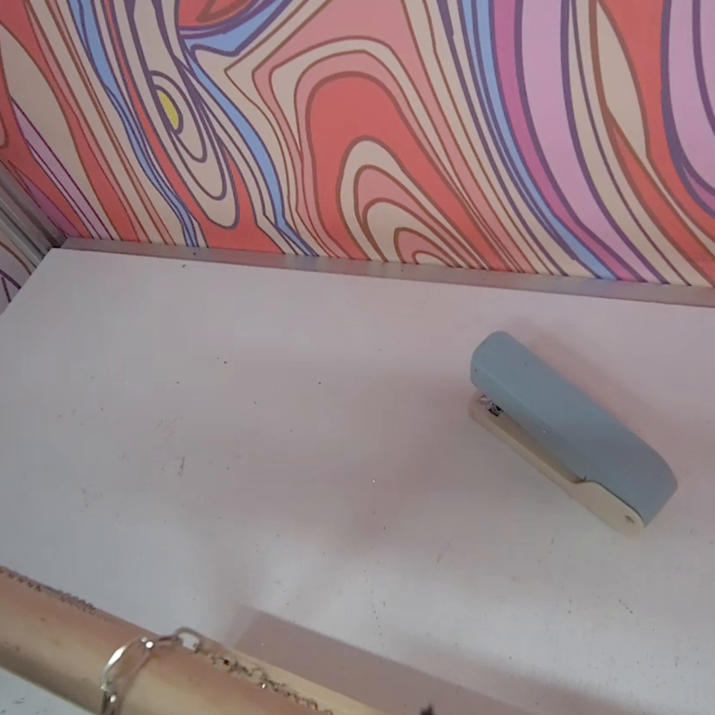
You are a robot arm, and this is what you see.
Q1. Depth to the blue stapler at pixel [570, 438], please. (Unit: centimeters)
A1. 36.0cm or so.

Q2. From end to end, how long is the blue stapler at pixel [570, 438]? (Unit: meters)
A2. About 0.147m, I think.

